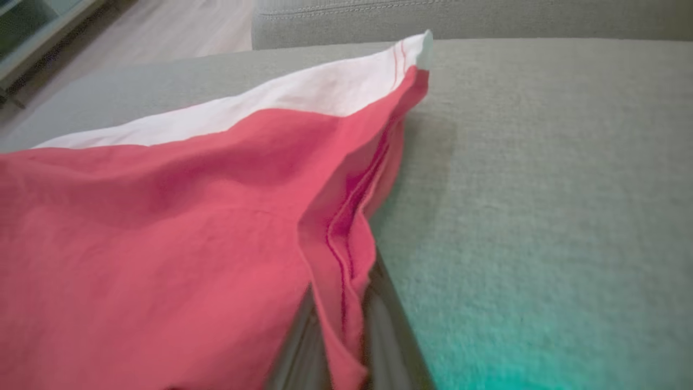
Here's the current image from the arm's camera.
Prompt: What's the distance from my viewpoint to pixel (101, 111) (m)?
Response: Maybe 0.24 m.

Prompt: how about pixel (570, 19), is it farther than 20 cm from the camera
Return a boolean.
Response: True

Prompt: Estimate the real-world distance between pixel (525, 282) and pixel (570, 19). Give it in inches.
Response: It's about 13 in.

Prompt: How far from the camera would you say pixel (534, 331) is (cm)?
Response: Depth: 8 cm.

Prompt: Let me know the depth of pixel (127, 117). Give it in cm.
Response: Around 21 cm.

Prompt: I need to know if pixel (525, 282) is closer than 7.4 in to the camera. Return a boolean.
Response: True

